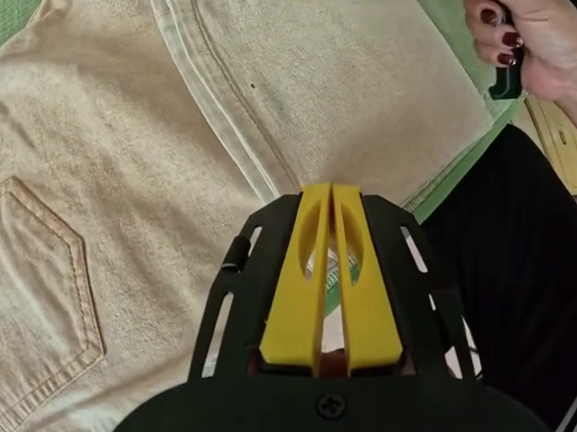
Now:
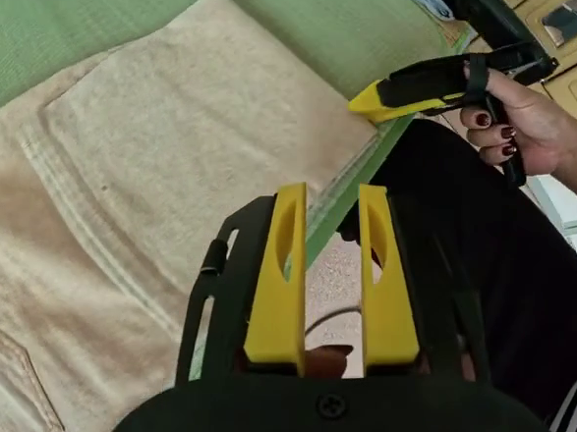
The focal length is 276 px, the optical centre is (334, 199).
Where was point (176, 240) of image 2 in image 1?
[321, 160]
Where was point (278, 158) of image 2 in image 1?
[421, 113]
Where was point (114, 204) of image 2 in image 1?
[261, 104]
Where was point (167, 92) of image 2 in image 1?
[329, 21]
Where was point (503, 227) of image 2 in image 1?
[571, 228]
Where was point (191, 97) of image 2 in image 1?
[351, 33]
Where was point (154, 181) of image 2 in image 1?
[309, 95]
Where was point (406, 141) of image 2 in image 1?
[505, 136]
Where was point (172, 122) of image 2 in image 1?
[332, 48]
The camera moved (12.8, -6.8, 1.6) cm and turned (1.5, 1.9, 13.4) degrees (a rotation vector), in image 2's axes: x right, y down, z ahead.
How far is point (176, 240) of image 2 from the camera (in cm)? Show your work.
Match in image 1: (321, 160)
Lens distortion: too large to triangulate
Depth ≈ 24.4 cm
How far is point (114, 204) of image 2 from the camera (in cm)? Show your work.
Match in image 1: (261, 104)
Lens distortion: too large to triangulate
Depth ≈ 22.5 cm
